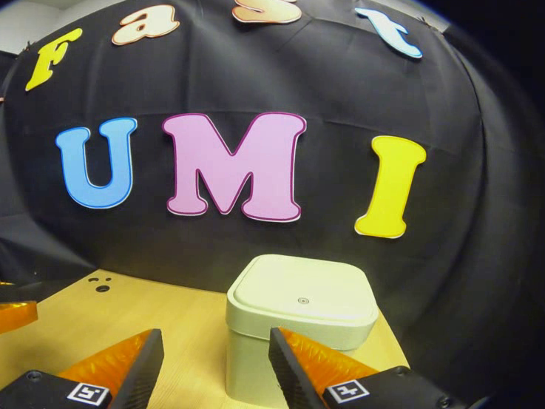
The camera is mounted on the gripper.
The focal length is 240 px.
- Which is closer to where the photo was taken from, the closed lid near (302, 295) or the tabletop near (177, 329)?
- the closed lid
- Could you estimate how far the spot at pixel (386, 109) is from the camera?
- 49.5 cm
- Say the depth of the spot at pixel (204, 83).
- 49.8 cm
